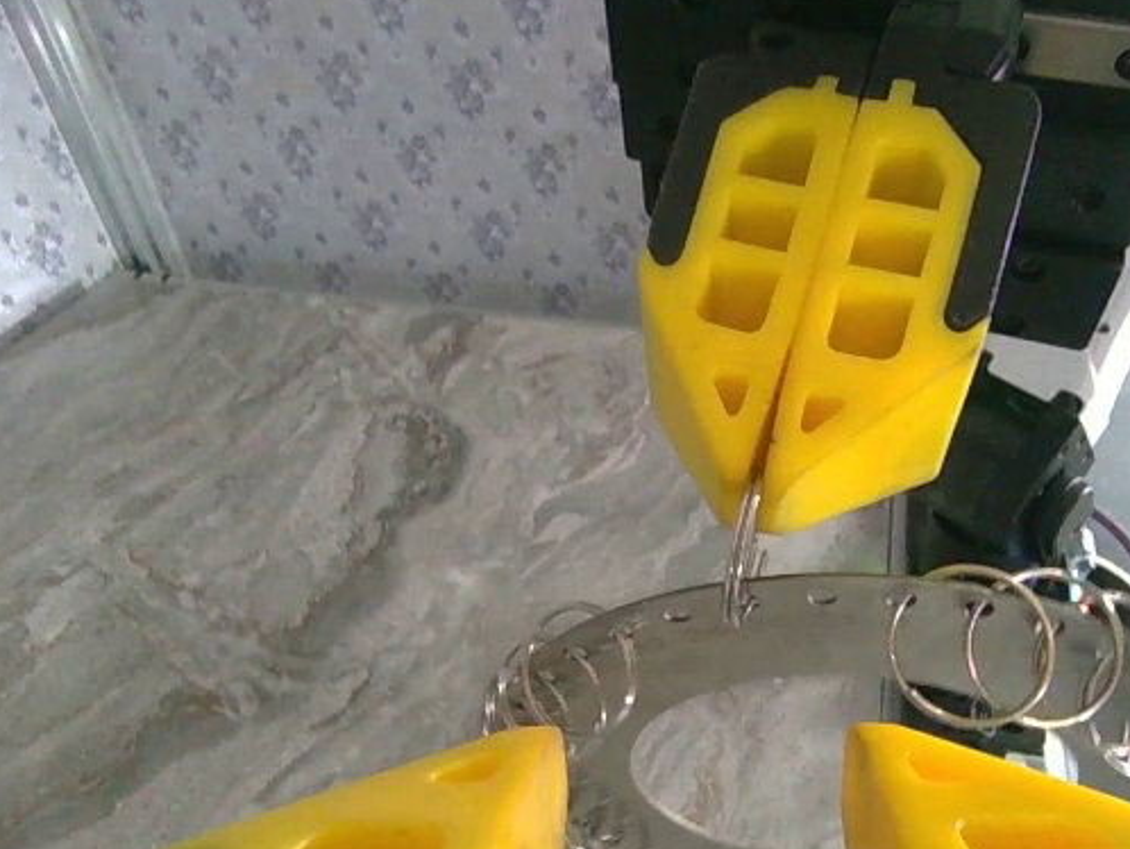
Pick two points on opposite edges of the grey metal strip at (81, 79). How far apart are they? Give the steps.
Real span ≈ 5.5 cm
Edge pixels: (46, 97), (105, 69)
Apparent span = √((105 − 46)² + (97 − 69)²) = 65 px
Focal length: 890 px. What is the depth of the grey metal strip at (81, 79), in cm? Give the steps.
Distance = focal length × real span ÷ apparent span = 890 × 5.5 ÷ 65 = 75.3 cm
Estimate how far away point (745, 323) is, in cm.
13.3
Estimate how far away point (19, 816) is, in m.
0.41
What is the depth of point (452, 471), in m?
0.60
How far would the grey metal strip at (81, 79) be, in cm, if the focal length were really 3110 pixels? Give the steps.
Distance = focal length × real span ÷ apparent span = 3110 × 5.5 ÷ 65 = 263.2 cm
